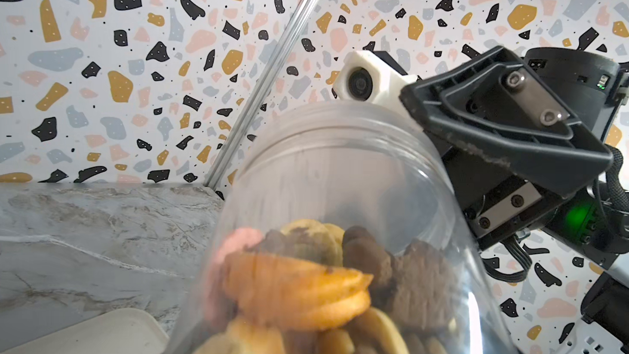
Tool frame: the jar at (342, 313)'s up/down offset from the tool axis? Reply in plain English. In the wrist camera image, the vertical offset of the jar at (342, 313) from the gripper's pointing line is 4.0 centimetres up.
